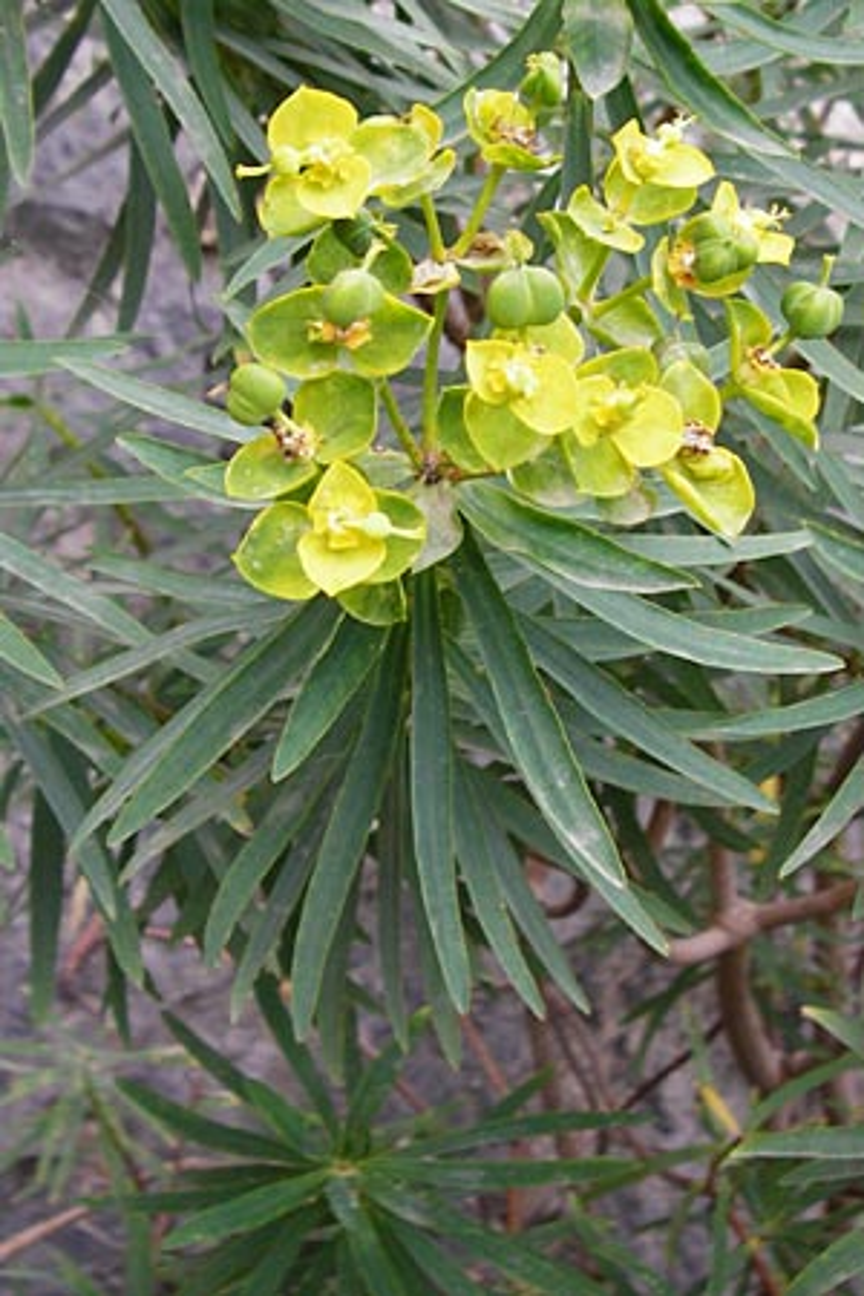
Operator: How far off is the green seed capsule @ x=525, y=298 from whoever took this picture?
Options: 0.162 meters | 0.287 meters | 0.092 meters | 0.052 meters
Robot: 0.287 meters
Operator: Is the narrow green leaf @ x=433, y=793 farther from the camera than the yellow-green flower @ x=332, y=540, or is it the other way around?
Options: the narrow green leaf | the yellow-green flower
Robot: the narrow green leaf
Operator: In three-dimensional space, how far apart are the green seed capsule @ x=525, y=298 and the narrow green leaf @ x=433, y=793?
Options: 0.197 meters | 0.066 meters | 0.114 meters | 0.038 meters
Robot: 0.066 meters
